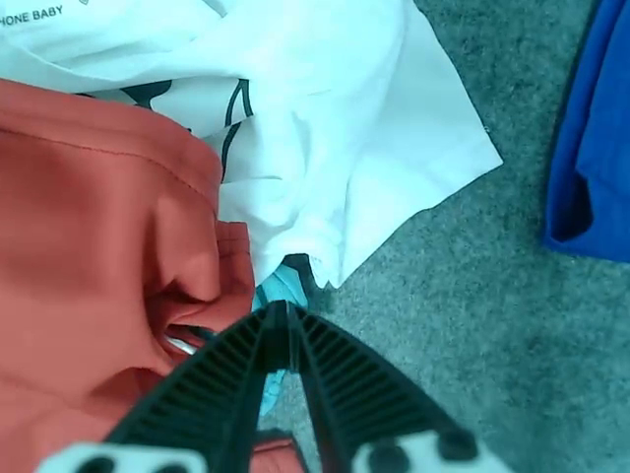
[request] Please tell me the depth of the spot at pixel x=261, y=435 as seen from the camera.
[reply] 23.7 cm.
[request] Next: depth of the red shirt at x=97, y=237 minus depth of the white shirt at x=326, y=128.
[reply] -4.9 cm.
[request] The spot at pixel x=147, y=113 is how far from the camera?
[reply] 14.6 cm.
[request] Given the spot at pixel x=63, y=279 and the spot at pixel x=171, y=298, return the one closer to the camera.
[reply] The spot at pixel x=63, y=279.
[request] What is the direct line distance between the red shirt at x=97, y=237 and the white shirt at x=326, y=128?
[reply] 9.9 cm.
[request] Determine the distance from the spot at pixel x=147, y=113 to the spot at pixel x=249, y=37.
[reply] 6.0 cm.
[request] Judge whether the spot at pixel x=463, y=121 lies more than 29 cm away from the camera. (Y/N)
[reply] N.
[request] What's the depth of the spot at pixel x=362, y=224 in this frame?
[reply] 20.4 cm.
